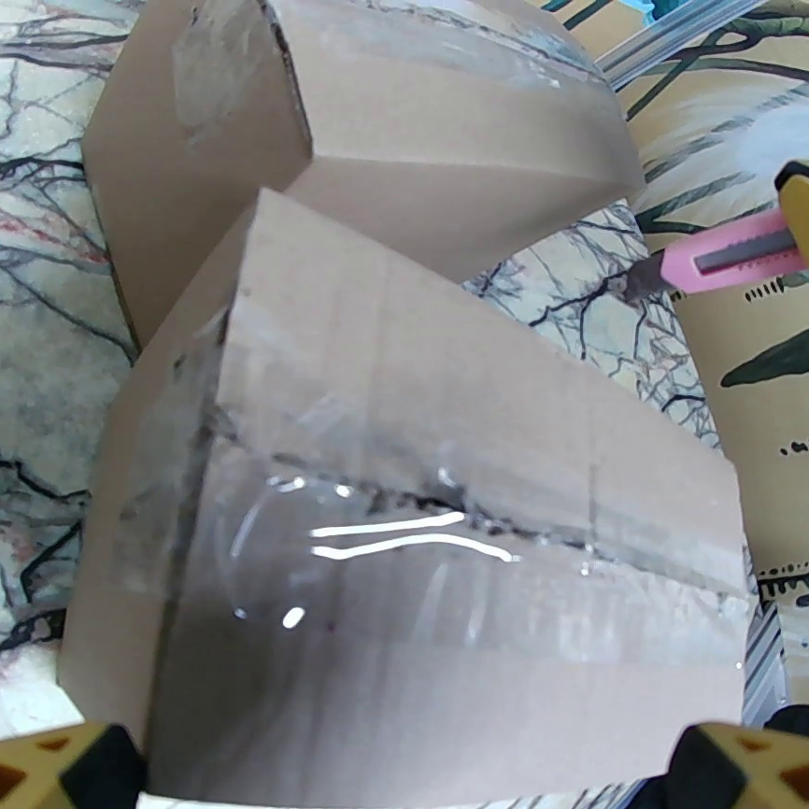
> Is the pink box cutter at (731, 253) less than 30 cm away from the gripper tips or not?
Yes.
